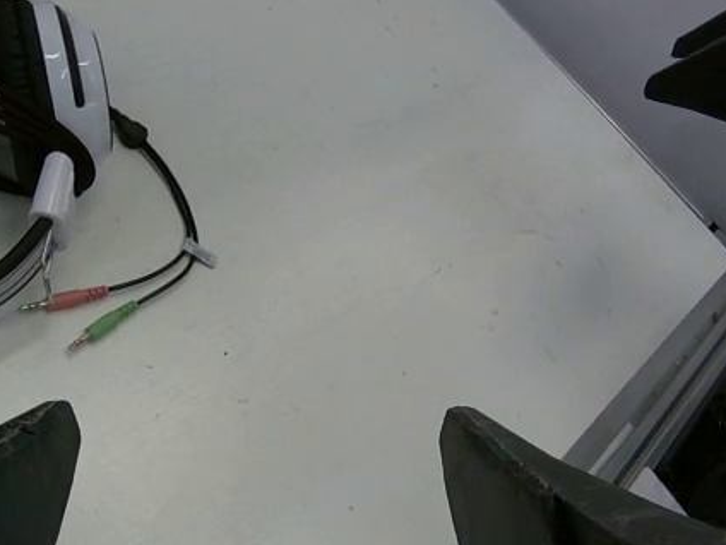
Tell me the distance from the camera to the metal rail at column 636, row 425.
502 millimeters.
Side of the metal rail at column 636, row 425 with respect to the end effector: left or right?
Right.
